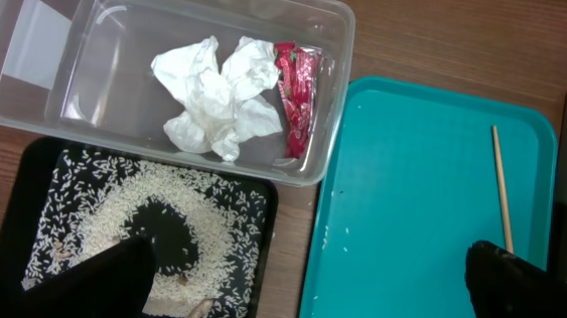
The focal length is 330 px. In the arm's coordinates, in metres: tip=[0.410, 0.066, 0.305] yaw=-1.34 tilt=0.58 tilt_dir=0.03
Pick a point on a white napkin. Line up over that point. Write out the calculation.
White napkin: at (229, 116)
Where the gripper would land: (278, 194)
Gap right in the image ~ -0.056 m
Gap up in the image ~ 0.088 m
Image right, in the arm's axes = (cos(yaw), sin(yaw)) = (cos(-1.34), sin(-1.34)) = (0.229, -0.973)
Image up, in the arm's axes = (-sin(yaw), cos(yaw)) = (0.973, 0.229)
Move = gap right * image right + gap up * image up = -0.056 * (0.229, -0.973) + 0.088 * (0.973, 0.229) = (0.073, 0.075) m
Target = tip + move = (0.410, 0.066) + (0.073, 0.075) = (0.483, 0.141) m
Distance to move = sqrt(0.073**2 + 0.075**2) = 0.105 m
Lined up to begin with (within 0.02 m)? 0.105 >= 0.02, so no
